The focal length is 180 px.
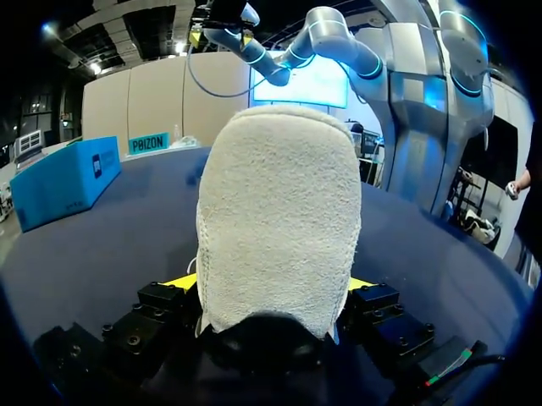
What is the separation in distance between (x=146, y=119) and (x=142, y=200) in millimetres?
2169

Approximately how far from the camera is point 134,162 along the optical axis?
0.625 m

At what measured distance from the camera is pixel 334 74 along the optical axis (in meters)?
1.469

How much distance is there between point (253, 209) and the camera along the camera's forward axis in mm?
49

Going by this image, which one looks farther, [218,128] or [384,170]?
[218,128]

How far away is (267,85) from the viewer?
5.486 ft

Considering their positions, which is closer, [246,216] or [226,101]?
[246,216]

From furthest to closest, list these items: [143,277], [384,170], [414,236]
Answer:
[384,170], [414,236], [143,277]

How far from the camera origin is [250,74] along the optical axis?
1.719m

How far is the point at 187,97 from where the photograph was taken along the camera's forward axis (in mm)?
1675

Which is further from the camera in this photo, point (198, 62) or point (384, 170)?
point (198, 62)

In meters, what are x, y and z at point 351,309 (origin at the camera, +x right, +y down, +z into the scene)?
(0.038, 0.047, 0.067)

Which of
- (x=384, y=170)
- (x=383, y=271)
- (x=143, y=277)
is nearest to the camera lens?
(x=143, y=277)

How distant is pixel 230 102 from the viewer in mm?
1841

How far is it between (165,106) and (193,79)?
0.469 m

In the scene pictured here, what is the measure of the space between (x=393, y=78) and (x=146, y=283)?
803 millimetres

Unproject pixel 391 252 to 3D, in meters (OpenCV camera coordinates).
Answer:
(0.147, 0.054, 0.174)

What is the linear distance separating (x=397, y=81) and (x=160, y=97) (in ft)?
7.574

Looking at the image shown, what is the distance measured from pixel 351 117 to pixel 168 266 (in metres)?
3.217

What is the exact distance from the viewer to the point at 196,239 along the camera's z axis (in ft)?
0.620

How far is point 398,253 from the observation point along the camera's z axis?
0.563 ft

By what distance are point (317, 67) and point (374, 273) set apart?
210.0 centimetres

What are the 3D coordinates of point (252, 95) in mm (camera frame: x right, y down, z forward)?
(-194, -1316, 1797)
